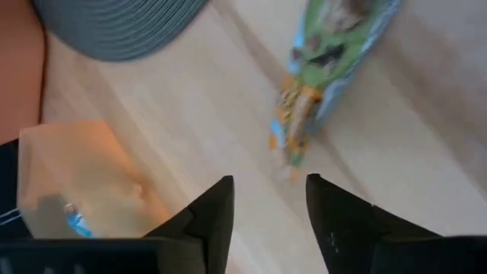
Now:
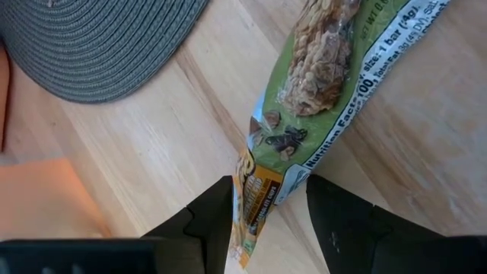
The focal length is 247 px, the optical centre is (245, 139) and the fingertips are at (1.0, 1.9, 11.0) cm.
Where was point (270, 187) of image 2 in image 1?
[314, 103]
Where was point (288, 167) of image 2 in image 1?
[328, 83]
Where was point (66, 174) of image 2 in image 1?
[105, 134]
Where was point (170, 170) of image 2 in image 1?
[209, 114]
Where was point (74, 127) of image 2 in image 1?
[111, 88]
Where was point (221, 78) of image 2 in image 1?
[256, 13]
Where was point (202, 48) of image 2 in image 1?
out of view
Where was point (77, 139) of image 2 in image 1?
[115, 100]
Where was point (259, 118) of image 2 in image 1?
[300, 46]
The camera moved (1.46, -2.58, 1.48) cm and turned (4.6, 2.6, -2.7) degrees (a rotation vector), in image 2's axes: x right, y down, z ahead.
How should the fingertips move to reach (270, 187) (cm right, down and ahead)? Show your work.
Match in image 1: (314, 103)
Lens distortion: small
Corrected for the turn = (314, 103) rotated by (-4.6, -2.6, 2.7) degrees = (303, 126)
Parallax in y = 126 − 187 = -61 px
Pixels from centre = 126 − 139 = -13 px
Depth = (focal length × move down − pixels from centre × move ahead) / parallax = (247 × (-2.58) − (-13) × 1.48) / (-61) = (-637.26 − (-19.24)) / (-61) = -618.02 / (-61) = 10.1 cm
Right of the camera = (x − centre x) × depth / focal length = (270 − 245) × 10.1 / 247 = 1.0 cm
Down from the camera = (y − centre y) × depth / focal length = (187 − 139) × 10.1 / 247 = 2.0 cm
From the fingertips = (right, down, depth) − fingertips = (1.0, 2.0, 10.1) − (1.0, 1.9, 11.0) = (0.0, 0.1, -0.9) cm
Between the fingers? yes
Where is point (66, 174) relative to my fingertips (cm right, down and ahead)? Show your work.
Match in image 1: (105, 134)
Lens distortion: small
Corrected for the turn = (105, 134) rotated by (-4.6, -2.6, 2.7) degrees = (90, 147)
Parallax in y = 147 − 174 = -27 px
Pixels from centre = 147 − 139 = 8 px
Depth = (focal length × move down − pixels from centre × move ahead) / parallax = (247 × (-2.58) − 8 × 1.48) / (-27) = (-637.26 − 11.84) / (-27) = -649.1 / (-27) = 24.0 cm
Right of the camera ≈ -17.6 cm
Down from the camera ≈ 3.4 cm
From the fingertips = (right, down, depth) − fingertips = (-17.6, 3.4, 24.0) − (1.0, 1.9, 11.0) = (-18.6, 1.5, 13.0) cm
Between the fingers? no
